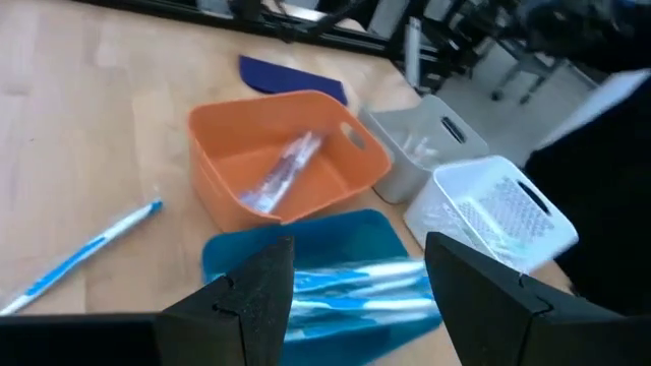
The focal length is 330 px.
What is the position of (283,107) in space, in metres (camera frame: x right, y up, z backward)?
(-0.054, 0.096, -0.396)

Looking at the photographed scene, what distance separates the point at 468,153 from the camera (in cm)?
53.5

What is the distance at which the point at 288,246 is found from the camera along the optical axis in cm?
9.4

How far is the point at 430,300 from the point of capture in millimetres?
275

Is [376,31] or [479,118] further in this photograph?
[479,118]

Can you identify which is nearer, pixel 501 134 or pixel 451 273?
pixel 451 273

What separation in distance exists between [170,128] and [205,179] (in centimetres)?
13.6

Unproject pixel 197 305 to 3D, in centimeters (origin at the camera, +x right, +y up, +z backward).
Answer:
(-2.5, -2.2, -6.2)

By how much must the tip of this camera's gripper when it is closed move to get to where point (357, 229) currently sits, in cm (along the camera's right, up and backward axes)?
(2.0, -2.5, -23.5)

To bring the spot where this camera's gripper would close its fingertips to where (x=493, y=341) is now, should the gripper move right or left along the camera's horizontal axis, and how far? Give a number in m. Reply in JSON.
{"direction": "right", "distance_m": 0.025}

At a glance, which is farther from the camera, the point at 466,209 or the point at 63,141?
the point at 466,209

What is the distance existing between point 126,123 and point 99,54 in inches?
5.20

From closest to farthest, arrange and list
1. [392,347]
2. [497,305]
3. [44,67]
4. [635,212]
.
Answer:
[497,305] → [392,347] → [44,67] → [635,212]

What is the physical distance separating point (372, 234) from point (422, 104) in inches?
12.65

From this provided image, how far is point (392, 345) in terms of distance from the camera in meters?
0.267

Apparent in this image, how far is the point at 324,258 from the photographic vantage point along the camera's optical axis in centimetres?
34.6

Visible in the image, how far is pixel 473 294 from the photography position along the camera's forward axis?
3.02 inches

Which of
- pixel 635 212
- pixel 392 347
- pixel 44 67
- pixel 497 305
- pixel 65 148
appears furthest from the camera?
pixel 635 212

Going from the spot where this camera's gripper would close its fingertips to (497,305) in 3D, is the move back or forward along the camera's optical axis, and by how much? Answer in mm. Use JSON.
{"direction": "back", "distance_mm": 42}

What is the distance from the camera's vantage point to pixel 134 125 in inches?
14.78

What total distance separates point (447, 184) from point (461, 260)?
1.274 feet

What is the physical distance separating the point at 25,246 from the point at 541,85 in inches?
172.16

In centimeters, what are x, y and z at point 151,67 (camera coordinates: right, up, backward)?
(-24.4, 16.4, -44.9)

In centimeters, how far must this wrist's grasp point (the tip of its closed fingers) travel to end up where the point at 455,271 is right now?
3.3

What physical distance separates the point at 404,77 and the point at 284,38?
0.316 metres

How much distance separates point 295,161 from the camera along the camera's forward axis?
382mm

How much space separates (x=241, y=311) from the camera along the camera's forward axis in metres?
0.061
